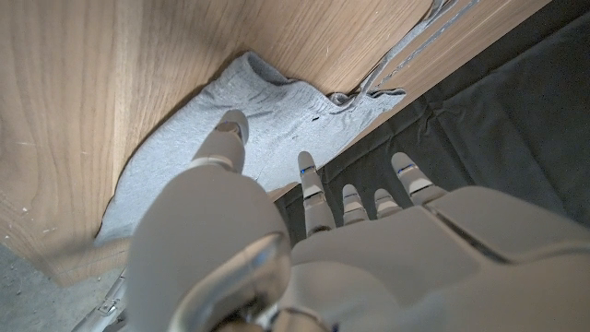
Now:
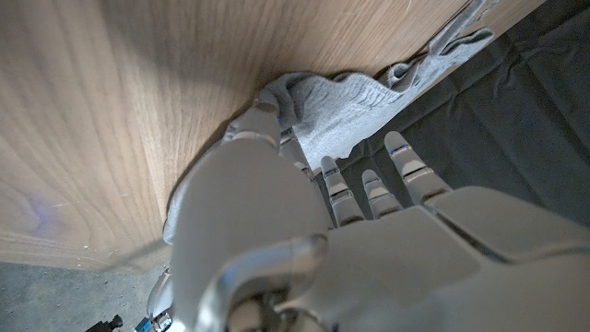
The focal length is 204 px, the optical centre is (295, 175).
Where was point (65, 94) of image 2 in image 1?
[71, 44]
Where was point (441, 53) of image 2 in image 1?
[367, 95]
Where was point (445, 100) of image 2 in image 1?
[385, 139]
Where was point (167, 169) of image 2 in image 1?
[129, 136]
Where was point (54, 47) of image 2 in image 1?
[77, 12]
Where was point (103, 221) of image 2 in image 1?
[54, 180]
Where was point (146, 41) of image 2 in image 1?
[136, 25]
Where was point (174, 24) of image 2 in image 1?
[157, 19]
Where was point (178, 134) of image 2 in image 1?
[146, 103]
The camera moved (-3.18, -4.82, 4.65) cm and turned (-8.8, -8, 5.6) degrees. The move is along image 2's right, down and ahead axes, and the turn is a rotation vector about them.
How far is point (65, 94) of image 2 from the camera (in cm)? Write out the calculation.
In image 1: (71, 44)
Lens distortion: small, but non-square pixels can throw off triangulation
Depth ≈ 7.9 cm
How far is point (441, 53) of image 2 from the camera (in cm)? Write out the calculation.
In image 1: (367, 95)
Lens distortion: small, but non-square pixels can throw off triangulation
Depth ≈ 26.1 cm
